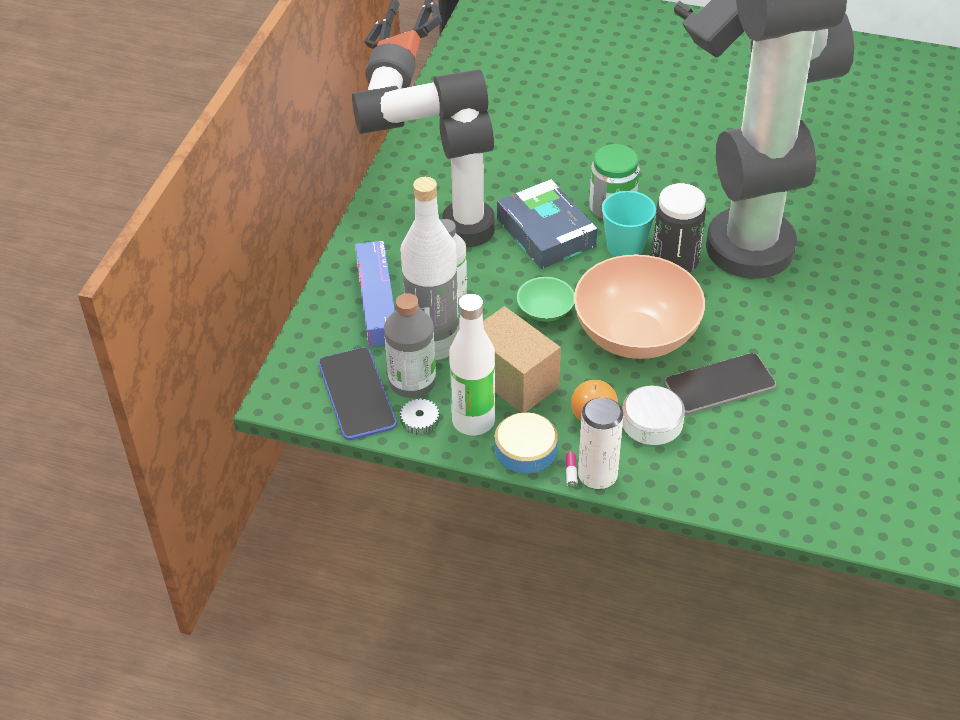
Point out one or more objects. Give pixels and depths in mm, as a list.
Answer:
- jar [679,225]: 2148 mm
- can [600,442]: 1879 mm

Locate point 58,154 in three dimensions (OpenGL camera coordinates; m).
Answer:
(-0.983, 0.479, -3.420)

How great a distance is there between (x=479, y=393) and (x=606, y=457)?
0.631ft

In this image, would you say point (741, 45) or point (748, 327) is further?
point (741, 45)

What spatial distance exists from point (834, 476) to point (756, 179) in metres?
0.438

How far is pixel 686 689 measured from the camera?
245.8cm

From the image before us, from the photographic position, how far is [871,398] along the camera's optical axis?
2059 millimetres

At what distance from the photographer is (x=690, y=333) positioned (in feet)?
6.755

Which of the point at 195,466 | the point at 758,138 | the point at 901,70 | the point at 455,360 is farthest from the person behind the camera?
the point at 901,70

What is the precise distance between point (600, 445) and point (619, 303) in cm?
35.6

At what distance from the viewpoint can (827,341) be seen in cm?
213.4

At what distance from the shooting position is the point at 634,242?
2221 mm

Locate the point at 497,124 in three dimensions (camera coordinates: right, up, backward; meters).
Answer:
(0.030, 0.398, -2.480)

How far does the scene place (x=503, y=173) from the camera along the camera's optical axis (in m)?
2.394

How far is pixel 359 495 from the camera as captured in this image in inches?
107.86

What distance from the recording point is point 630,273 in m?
2.176

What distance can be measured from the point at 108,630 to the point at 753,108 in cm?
140.9

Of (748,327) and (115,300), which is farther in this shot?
(748,327)
